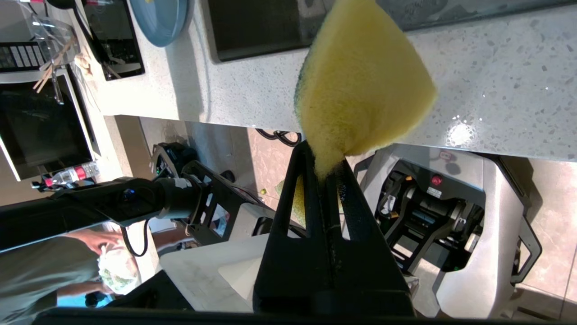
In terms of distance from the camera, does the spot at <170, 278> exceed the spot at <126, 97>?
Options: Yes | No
No
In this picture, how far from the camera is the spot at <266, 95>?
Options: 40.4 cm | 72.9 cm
40.4 cm
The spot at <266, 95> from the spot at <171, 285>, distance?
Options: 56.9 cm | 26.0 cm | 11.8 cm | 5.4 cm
26.0 cm
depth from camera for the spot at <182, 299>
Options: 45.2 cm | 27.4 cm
27.4 cm
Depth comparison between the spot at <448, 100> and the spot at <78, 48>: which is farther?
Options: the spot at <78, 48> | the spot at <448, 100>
the spot at <78, 48>
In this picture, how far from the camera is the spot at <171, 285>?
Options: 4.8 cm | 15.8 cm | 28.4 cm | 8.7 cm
28.4 cm
